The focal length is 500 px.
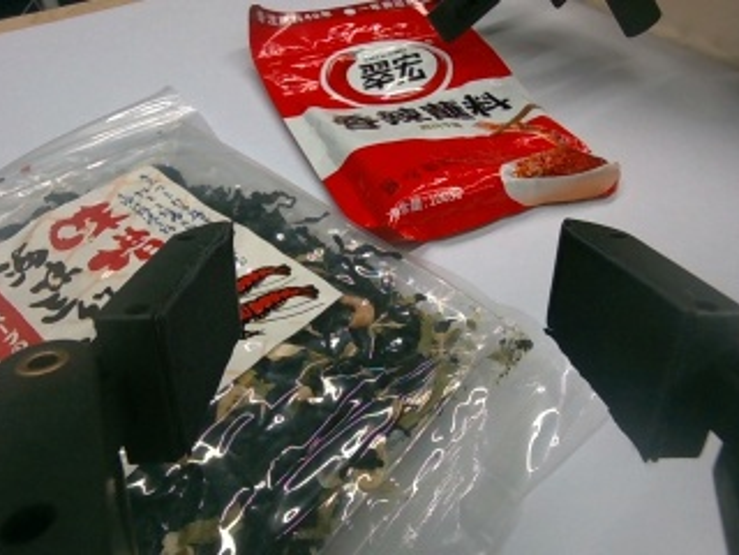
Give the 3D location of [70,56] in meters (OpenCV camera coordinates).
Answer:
(-0.201, -0.149, 0.332)

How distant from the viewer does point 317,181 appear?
0.849 feet

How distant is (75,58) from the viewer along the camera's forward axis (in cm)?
33.0

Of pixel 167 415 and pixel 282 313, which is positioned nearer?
pixel 167 415

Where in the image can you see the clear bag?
[102, 267]

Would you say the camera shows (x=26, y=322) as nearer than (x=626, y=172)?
Yes

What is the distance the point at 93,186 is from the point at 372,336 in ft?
0.50

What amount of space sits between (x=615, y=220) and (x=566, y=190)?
0.094 ft

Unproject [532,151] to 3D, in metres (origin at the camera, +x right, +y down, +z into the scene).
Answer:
(0.083, -0.064, 0.257)

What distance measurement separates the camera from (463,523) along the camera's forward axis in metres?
0.15

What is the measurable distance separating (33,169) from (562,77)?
12.79 inches

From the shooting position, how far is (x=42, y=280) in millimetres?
180

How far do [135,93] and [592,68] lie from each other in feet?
1.01

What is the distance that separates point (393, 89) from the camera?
315 millimetres

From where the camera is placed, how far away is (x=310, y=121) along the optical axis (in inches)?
11.19

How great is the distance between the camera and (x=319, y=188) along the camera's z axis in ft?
0.84

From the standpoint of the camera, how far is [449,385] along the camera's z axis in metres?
0.17
